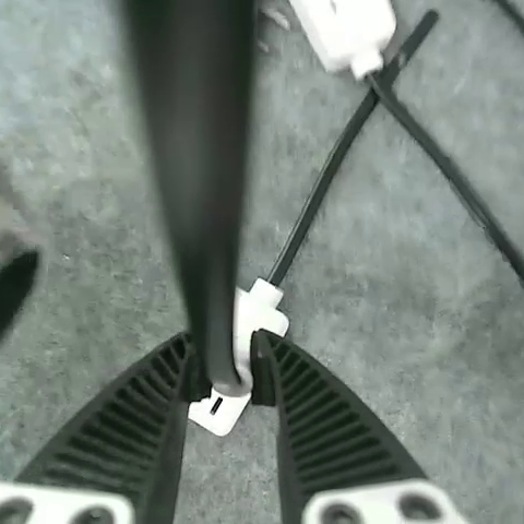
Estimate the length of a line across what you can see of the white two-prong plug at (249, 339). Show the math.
True size ≈ 5.7 cm
Opposite edges: (213, 432), (271, 285)
Size in pixels = √((271 - 213)² + (432 - 285)²) = 158 px
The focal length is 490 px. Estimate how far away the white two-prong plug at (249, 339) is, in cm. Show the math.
Depth = focal length · true size / size in pixels = 490 · 5.7 / 158 = 17.7 cm
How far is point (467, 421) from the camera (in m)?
0.190
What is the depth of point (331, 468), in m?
0.086
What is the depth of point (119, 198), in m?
0.205
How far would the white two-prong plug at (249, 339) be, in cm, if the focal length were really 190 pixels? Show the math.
Depth = focal length · true size / size in pixels = 190 · 5.7 / 158 = 6.9 cm
